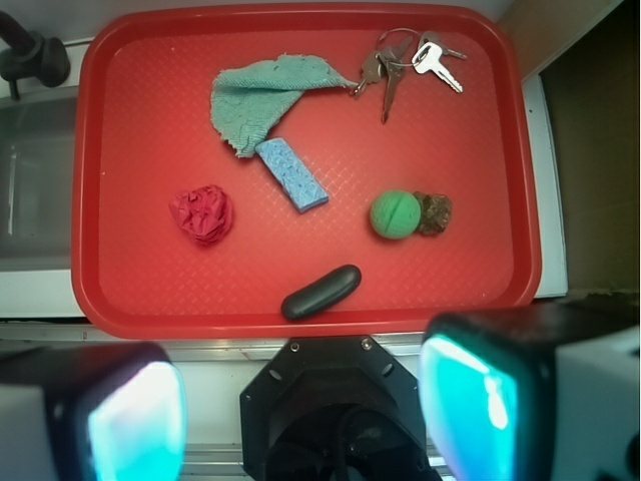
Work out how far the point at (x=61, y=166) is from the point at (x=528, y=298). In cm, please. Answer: Estimated: 46.0cm.
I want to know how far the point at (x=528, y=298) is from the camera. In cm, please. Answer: 28.6cm, roughly.
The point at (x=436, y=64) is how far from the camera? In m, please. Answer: It's 0.312m away.
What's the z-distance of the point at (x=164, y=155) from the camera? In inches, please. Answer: It's 12.1in away.
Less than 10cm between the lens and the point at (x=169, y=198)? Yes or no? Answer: No
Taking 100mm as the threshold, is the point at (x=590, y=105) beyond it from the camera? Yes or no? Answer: Yes
